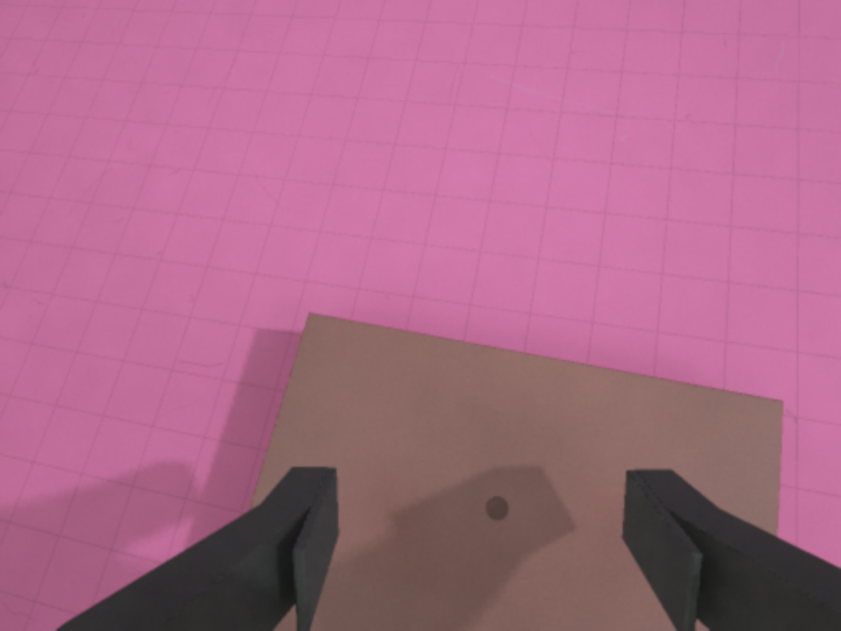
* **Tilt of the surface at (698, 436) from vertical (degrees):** 90
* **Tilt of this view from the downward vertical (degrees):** 20
